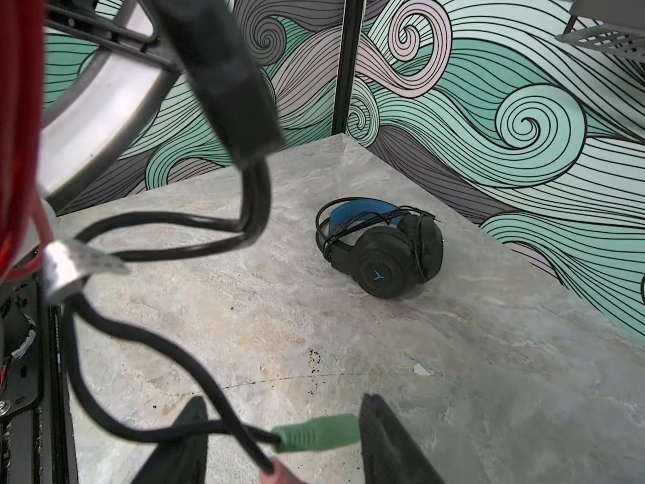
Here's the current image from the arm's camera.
<question>How far does the hand have to reach forward to get level with the black headphones?
A) 1.15 meters
B) 0.76 meters
C) 0.50 meters
D) 0.33 meters</question>
<answer>D) 0.33 meters</answer>
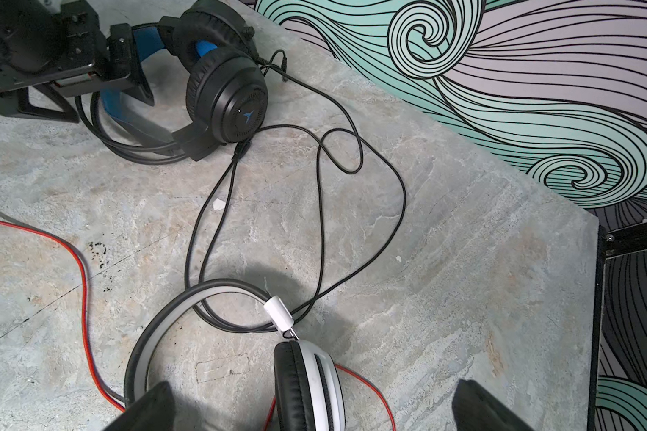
<question>How far does the hand have to reach forward to get level with the black headset located at (208, 37)?
A) 0.31 meters
B) 0.15 meters</question>
<answer>A) 0.31 meters</answer>
